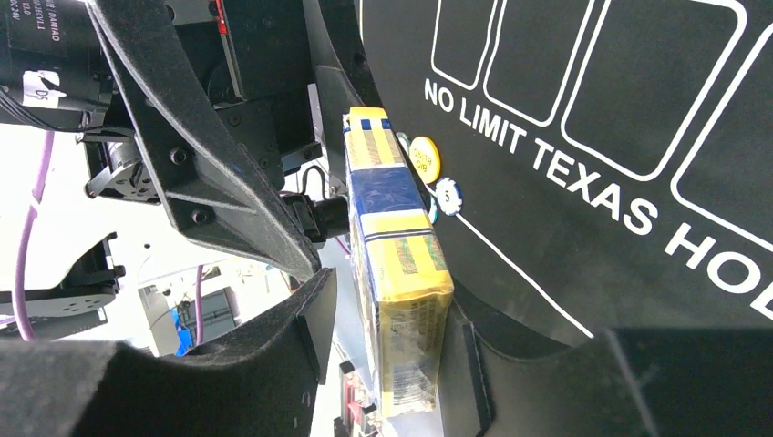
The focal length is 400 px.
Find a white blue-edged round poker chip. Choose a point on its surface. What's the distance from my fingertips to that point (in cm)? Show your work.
Where the fingertips would meet: at (382, 273), depth ≈ 14.9 cm
White blue-edged round poker chip: at (447, 188), depth ≈ 40.4 cm
Forward = object depth − fingertip depth = 40.4 − 14.9 = 25.5 cm
Right of the fingertips ≈ 6.3 cm
Down from the fingertips ≈ -5.3 cm
Straight-line distance = √(forward² + right² + down²) = √(25.5² + 6.3² + (-5.3)²) = 26.8 cm
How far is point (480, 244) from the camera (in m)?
0.382
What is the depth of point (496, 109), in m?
0.318
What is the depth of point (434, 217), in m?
0.442
